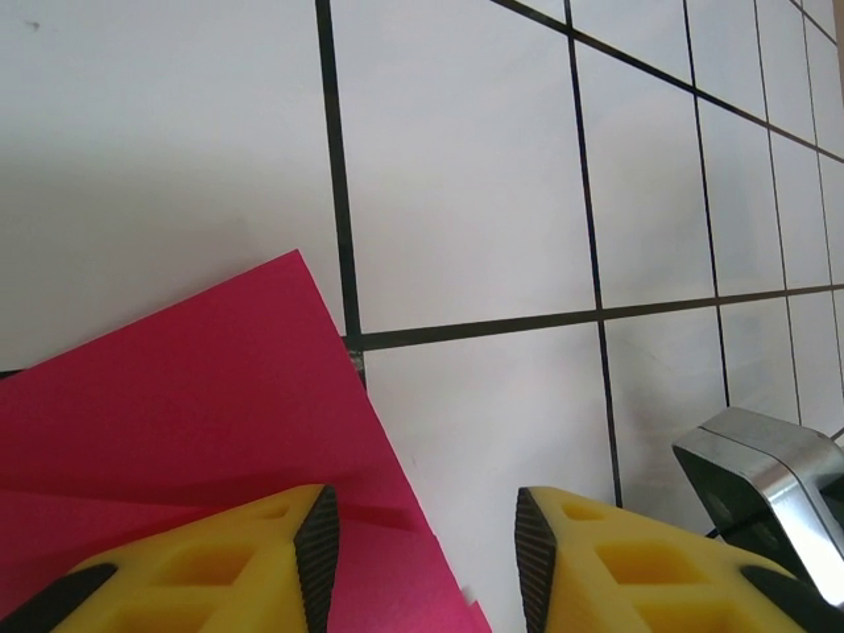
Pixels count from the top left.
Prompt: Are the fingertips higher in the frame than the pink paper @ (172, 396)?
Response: no

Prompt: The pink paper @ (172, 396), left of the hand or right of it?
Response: left

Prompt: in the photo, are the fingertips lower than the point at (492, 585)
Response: no

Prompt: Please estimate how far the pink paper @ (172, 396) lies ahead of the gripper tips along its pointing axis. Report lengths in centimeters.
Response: 0.7 centimeters

